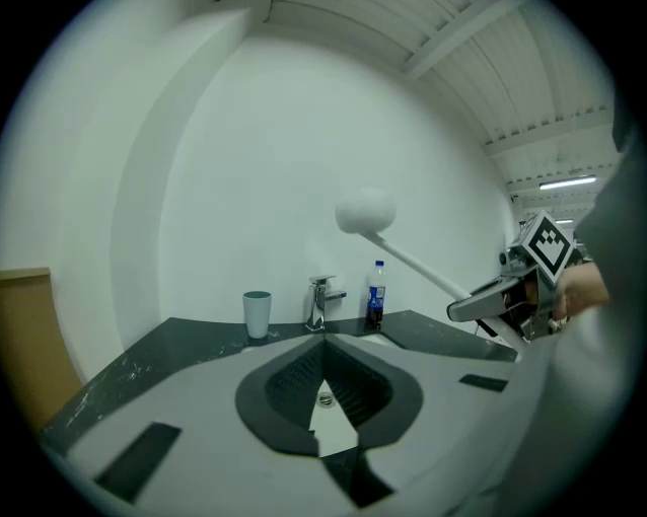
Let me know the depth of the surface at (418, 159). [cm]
73 centimeters.
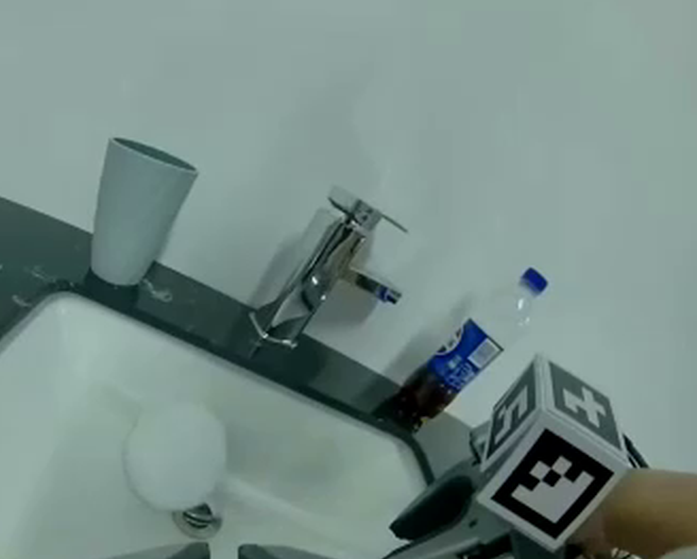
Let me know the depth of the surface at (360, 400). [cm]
40 centimeters.
